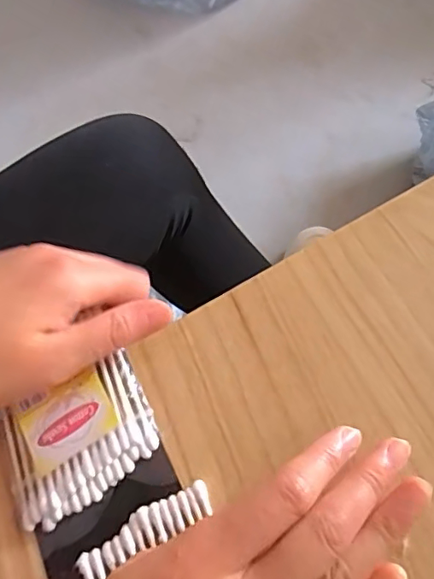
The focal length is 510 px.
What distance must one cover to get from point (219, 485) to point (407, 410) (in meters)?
0.094

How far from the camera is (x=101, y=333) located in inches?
10.03

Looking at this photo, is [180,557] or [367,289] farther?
[367,289]

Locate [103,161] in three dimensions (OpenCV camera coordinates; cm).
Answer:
(-8.2, -10.1, 39.3)

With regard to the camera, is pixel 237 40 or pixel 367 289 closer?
pixel 367 289

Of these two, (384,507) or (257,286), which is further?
(257,286)

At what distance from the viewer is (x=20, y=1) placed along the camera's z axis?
3.985ft

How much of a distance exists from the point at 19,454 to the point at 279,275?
0.146 metres

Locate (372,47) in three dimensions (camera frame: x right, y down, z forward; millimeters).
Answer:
(329, -513, 971)

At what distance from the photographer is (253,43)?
3.298 feet

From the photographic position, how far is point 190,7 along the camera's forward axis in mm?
1048

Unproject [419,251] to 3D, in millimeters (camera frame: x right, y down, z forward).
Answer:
(114, -22, 270)

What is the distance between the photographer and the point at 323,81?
0.940 metres

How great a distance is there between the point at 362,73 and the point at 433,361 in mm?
846

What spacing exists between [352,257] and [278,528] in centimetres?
13.5

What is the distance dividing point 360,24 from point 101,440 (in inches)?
41.42

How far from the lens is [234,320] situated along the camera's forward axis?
0.278 m

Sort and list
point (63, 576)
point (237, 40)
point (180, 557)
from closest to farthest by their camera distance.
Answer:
1. point (180, 557)
2. point (63, 576)
3. point (237, 40)

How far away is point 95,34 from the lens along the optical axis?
108.6 centimetres

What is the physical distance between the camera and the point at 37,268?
0.250m

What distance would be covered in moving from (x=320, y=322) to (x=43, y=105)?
102.2cm

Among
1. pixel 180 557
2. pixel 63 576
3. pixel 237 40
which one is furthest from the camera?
pixel 237 40

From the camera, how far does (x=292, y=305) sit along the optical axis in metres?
0.275
